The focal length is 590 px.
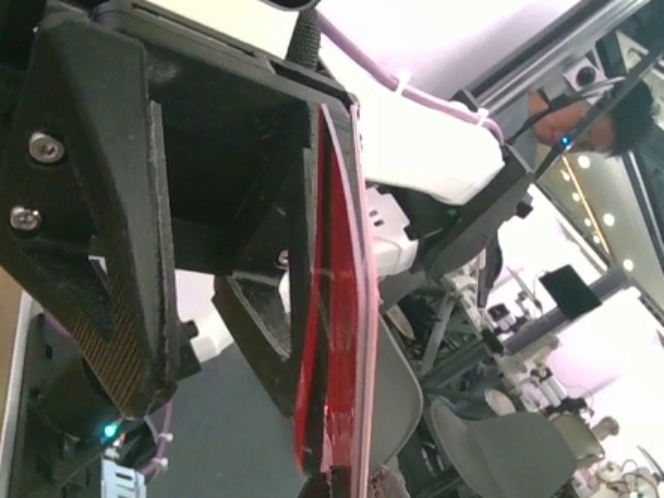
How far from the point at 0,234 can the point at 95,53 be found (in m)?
0.05

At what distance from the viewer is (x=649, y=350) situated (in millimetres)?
3504

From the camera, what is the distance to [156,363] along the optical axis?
0.336 feet

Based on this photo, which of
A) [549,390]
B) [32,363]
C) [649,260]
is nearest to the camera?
[32,363]

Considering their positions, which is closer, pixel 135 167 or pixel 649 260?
pixel 135 167

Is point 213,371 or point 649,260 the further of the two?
point 649,260

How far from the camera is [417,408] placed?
1028 millimetres

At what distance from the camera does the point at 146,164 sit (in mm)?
119

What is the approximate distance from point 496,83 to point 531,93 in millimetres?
60

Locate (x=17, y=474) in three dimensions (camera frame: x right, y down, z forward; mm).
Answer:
(-225, 161, 413)

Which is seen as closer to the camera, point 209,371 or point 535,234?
point 209,371

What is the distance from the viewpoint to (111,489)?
477 millimetres

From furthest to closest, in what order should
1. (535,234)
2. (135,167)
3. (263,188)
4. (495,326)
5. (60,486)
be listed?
(535,234) > (495,326) > (60,486) > (263,188) > (135,167)

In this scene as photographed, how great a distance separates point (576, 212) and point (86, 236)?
4822 millimetres

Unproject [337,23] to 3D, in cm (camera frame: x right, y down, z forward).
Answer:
(0.7, -24.2, 65.4)

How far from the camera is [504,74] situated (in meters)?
0.75

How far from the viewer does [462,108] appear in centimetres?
43.8

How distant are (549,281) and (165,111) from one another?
374.8 cm

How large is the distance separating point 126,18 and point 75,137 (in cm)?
3.5

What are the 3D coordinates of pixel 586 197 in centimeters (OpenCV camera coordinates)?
(202.4, -40.7, 463.2)

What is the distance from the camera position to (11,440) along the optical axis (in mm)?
435

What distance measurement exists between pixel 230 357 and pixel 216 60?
685 millimetres

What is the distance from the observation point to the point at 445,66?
2.421 feet
